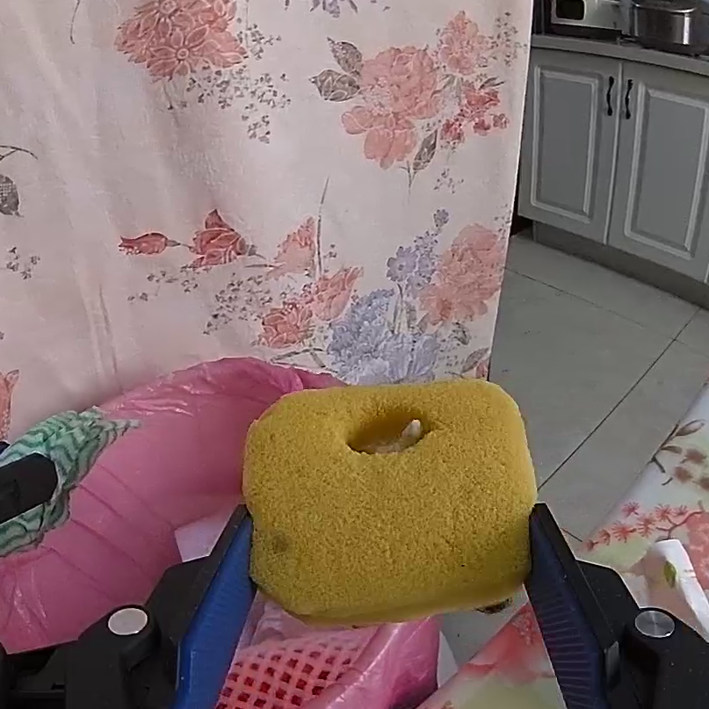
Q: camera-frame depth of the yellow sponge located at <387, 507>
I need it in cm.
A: 11.1 centimetres
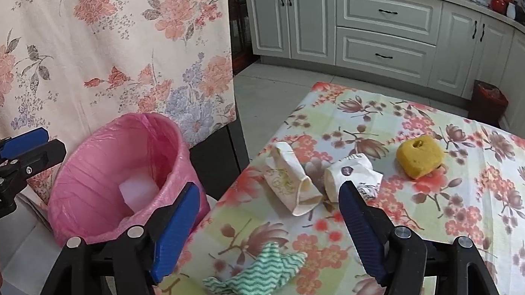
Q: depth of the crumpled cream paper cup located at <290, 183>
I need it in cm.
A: 26.5 centimetres
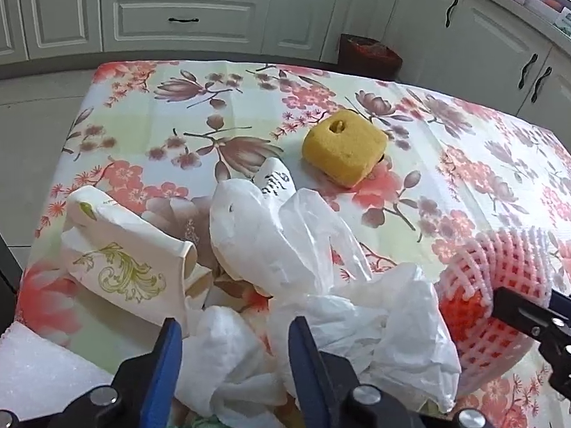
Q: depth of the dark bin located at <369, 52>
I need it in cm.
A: 131.9 centimetres
